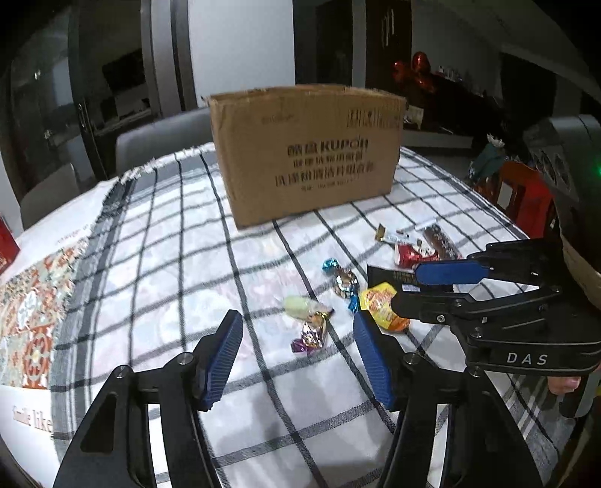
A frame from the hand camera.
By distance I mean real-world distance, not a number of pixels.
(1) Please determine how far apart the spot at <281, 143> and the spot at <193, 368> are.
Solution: Approximately 21.2 centimeters.
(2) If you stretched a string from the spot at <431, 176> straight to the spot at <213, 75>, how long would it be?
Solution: About 124.3 centimeters apart.
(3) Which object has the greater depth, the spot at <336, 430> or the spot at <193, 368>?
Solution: I think the spot at <336, 430>.
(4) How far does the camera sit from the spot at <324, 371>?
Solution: Estimated at 15.6 centimeters.
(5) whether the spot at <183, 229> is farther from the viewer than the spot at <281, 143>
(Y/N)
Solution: Y
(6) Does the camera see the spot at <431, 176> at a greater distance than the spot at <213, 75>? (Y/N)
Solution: N
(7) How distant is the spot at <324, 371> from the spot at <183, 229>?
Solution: Around 24.6 centimeters.
